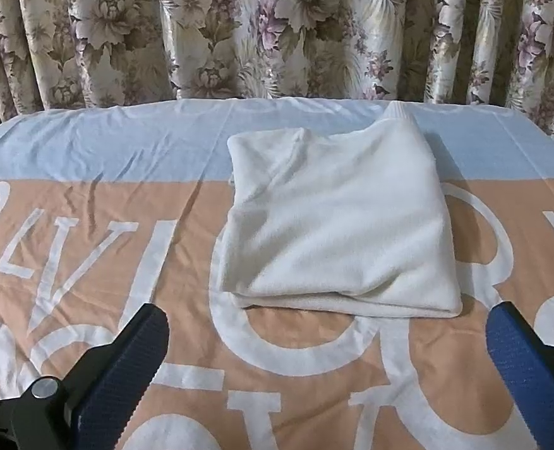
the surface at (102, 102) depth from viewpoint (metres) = 0.82
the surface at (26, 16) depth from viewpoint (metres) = 0.70
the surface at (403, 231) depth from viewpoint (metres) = 0.30
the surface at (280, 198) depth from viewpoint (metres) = 0.33
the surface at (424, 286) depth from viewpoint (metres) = 0.27
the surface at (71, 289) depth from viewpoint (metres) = 0.33
